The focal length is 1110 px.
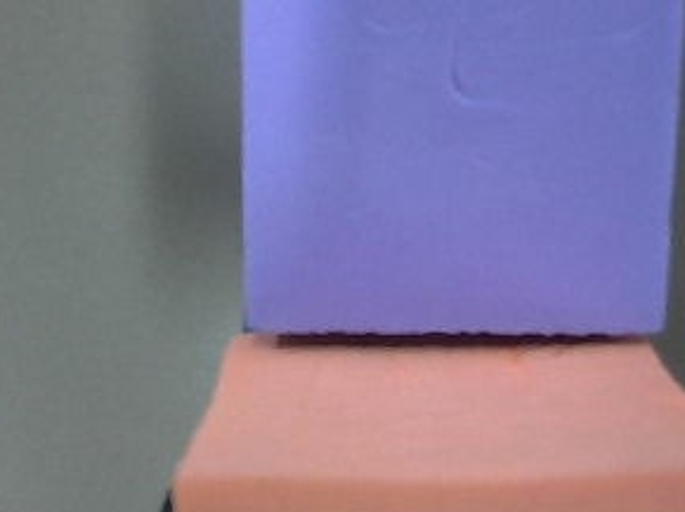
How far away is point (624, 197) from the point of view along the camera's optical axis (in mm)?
146

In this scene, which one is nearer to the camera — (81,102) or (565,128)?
(565,128)

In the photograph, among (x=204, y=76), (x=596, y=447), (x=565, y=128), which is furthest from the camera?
(x=204, y=76)

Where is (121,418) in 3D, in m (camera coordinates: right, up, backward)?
(-0.045, -0.033, -0.226)

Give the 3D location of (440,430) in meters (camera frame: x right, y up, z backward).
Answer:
(0.011, -0.020, -0.128)

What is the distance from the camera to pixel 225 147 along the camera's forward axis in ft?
0.698

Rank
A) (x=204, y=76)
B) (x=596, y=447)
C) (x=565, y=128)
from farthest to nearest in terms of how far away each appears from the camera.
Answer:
(x=204, y=76) > (x=565, y=128) > (x=596, y=447)

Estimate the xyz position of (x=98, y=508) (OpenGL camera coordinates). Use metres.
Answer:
(-0.050, -0.052, -0.230)

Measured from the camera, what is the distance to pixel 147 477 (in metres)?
0.228

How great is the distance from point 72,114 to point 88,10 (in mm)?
20

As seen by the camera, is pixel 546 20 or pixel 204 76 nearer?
pixel 546 20

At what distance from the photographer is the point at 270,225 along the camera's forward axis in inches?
5.90

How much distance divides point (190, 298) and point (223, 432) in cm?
9.4

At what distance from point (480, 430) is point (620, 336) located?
0.116 feet

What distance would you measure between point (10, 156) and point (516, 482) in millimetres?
137

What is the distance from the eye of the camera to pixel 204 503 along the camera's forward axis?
118 mm

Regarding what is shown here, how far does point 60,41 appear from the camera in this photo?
0.692 ft

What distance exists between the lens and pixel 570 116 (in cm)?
14.5

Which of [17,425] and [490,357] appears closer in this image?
[490,357]

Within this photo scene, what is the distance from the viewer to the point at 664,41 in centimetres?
14.2

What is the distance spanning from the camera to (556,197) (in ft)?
0.482
